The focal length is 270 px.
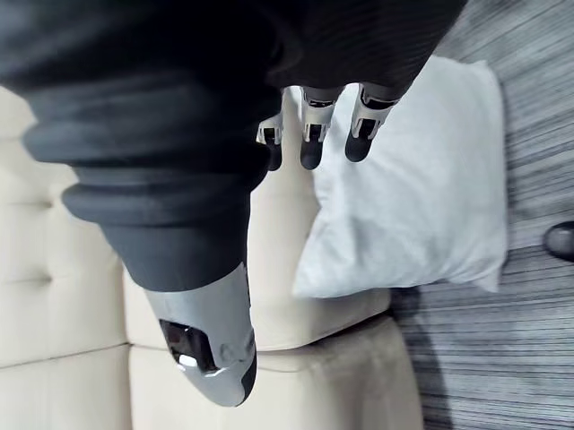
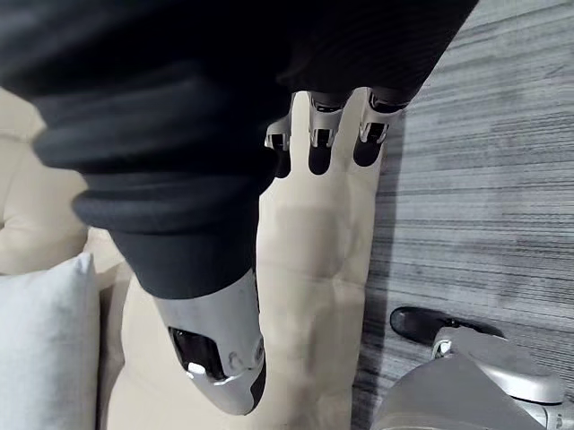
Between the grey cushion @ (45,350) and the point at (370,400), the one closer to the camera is the grey cushion @ (45,350).
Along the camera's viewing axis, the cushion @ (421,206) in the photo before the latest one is 402 mm out.
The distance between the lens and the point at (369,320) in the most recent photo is 635 mm.
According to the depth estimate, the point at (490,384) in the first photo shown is 492 mm from the camera.
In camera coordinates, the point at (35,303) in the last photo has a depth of 408 mm.
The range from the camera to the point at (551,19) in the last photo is 578 mm.
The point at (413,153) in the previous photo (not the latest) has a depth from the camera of 416 mm.
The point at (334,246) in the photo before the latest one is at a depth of 371 mm.
